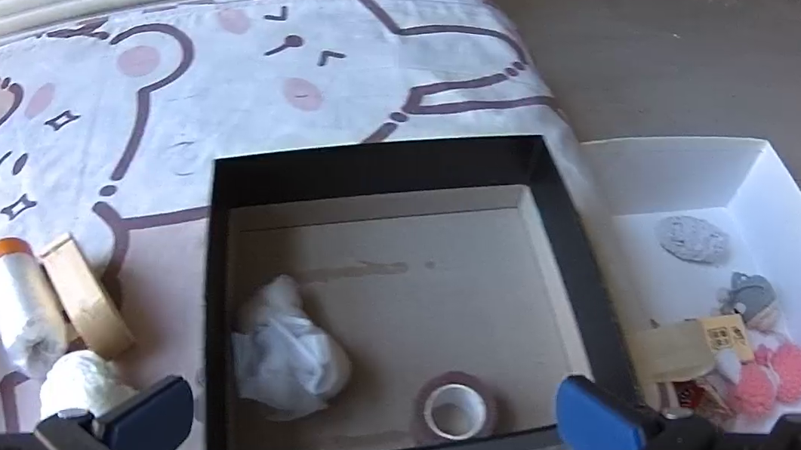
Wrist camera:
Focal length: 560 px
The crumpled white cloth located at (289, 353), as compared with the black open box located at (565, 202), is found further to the left in the image.
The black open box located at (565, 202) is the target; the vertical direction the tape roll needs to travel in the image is up.
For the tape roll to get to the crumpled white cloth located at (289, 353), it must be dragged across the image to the left.
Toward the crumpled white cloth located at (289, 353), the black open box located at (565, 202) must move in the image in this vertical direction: down.
